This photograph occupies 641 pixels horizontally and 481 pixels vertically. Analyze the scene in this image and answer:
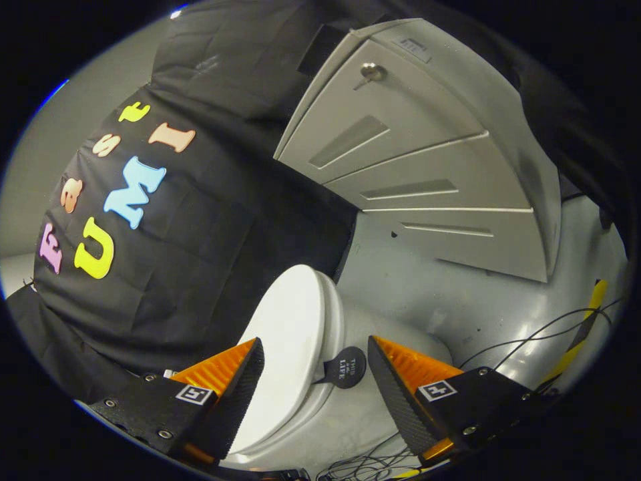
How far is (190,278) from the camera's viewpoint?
907 millimetres

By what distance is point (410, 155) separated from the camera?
22.0 centimetres

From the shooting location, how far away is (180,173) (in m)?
0.911

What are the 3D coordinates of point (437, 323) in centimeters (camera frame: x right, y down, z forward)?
(31.6, 25.0, 48.7)

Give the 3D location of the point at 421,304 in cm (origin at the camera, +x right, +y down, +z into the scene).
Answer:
(29.7, 21.2, 56.6)

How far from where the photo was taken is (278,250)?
1.102 metres

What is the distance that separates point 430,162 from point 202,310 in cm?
110.6

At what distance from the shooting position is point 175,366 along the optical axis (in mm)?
795

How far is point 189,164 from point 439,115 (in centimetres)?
116.4

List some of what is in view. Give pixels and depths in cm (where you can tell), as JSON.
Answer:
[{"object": "grey floor", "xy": [466, 293], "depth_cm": 45.5}, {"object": "yellow-and-black striped strip", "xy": [582, 327]}, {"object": "grey cabinet", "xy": [412, 153], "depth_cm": 21.4}, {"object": "white toilet", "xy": [359, 407]}]

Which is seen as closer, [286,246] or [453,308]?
[453,308]

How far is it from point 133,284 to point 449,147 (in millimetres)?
1258

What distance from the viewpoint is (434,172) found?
0.224 meters

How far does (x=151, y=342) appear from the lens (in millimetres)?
760

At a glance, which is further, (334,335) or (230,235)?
(230,235)

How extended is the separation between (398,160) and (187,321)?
1130 mm

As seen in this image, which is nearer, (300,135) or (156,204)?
(300,135)

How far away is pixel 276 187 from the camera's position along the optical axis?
43.65 inches
